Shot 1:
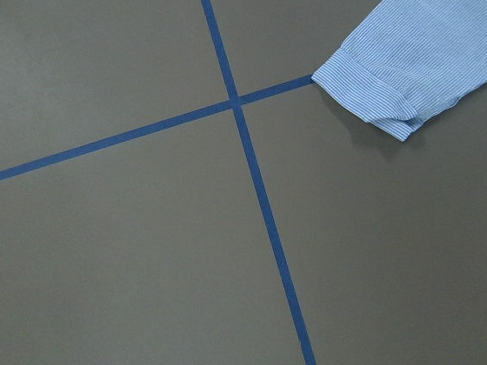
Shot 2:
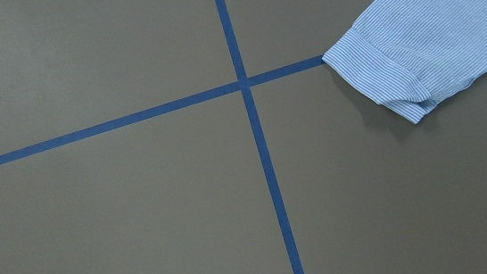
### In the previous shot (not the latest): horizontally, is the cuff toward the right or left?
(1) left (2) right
2

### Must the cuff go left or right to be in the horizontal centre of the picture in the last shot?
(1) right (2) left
2

